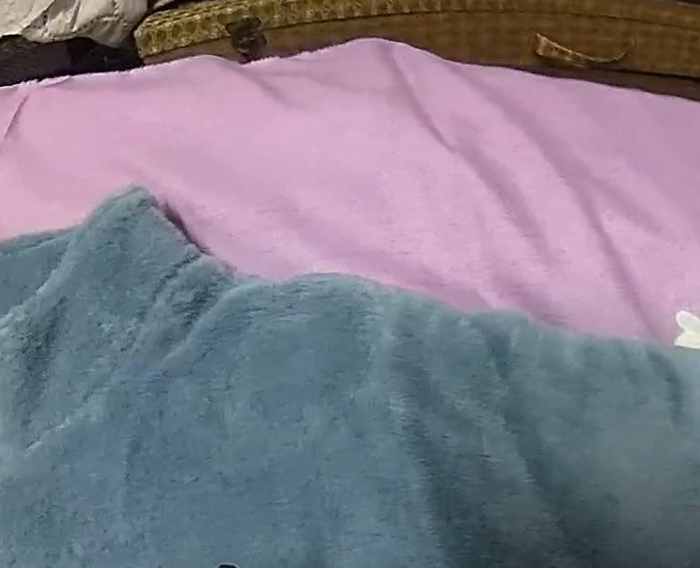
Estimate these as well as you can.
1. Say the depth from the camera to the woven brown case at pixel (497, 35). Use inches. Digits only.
17.0
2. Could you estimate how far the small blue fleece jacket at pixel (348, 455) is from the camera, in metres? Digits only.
0.151
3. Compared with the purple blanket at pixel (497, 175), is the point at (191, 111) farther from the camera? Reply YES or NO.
YES
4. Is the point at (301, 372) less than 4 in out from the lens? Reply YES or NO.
NO
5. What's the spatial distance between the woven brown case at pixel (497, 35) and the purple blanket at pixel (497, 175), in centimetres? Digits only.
28.3
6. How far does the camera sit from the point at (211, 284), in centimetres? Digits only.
19.8
